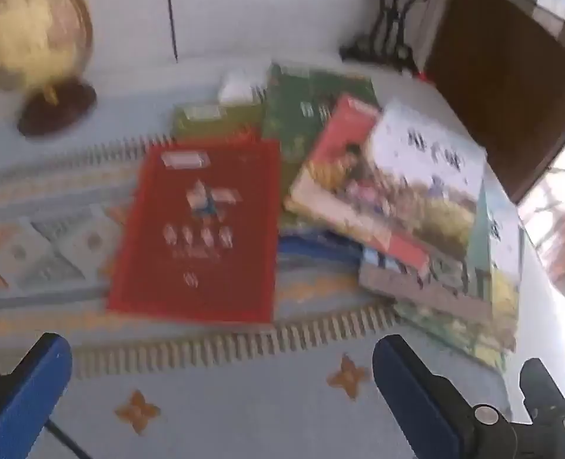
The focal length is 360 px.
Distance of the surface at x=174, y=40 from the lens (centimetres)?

53.0 centimetres.

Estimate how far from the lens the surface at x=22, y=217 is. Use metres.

0.366 metres.

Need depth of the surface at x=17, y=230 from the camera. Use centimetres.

35.6 centimetres.

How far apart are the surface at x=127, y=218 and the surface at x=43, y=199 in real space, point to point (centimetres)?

12.6 centimetres.

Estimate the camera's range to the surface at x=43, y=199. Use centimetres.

38.5 centimetres.

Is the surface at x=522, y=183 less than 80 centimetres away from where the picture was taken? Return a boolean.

True

